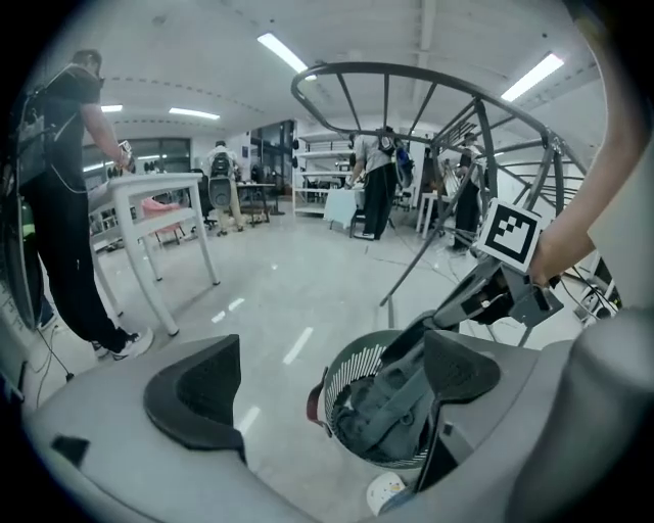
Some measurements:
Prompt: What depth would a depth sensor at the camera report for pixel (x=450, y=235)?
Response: 282 centimeters

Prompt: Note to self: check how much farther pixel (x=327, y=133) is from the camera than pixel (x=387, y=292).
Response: 160 centimeters

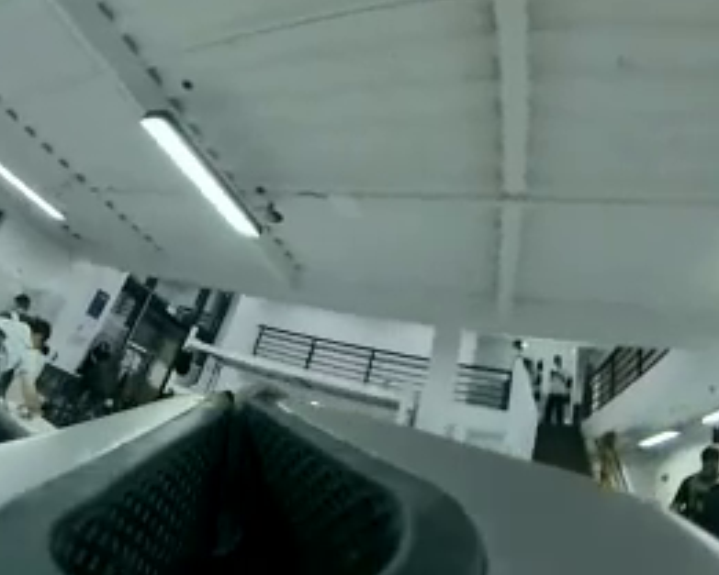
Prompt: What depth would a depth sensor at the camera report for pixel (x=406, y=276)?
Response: 361 centimeters

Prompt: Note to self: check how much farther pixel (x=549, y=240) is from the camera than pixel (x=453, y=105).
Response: 82 centimeters

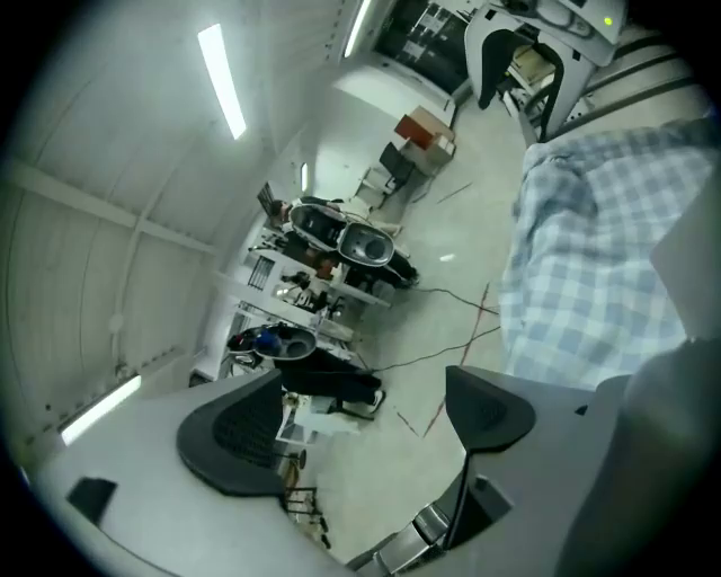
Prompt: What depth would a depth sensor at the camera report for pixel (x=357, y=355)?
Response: 247 centimeters

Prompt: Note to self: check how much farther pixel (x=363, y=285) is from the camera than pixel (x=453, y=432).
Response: 222 centimeters

